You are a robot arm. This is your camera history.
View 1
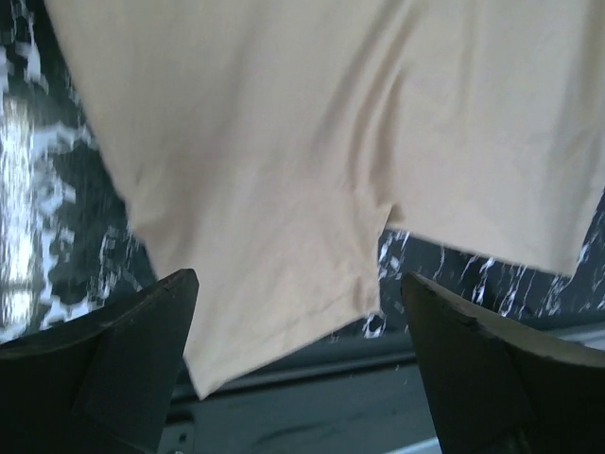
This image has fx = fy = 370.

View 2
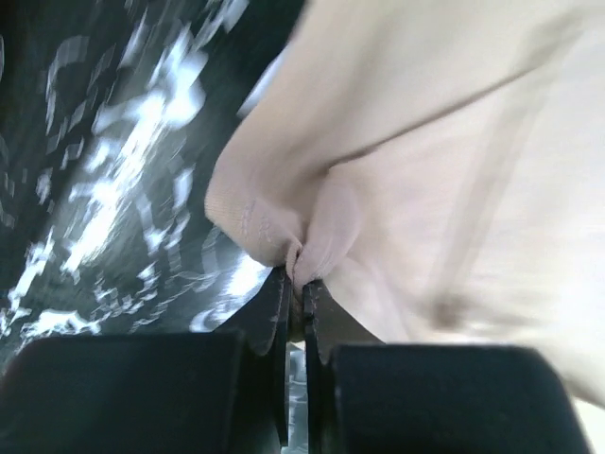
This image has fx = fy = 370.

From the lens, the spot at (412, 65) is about 18.2 cm away.
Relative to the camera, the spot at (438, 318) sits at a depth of 22.8 cm.
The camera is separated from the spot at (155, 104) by 17.6 cm.
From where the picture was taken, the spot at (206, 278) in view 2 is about 20.5 cm away.
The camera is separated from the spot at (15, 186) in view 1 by 20.3 cm.
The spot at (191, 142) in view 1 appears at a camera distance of 23.9 cm.
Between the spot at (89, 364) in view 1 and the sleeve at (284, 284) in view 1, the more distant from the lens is the sleeve at (284, 284) in view 1.
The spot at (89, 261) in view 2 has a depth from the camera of 19.3 cm.
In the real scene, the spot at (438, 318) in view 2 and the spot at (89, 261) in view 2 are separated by 20.3 cm, point to point.
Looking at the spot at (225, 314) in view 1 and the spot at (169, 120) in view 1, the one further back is the spot at (225, 314) in view 1.
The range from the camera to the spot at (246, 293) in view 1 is 29.0 cm.
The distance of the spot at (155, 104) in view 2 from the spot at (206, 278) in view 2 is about 9.4 cm.
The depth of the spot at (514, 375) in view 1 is 6.9 cm.
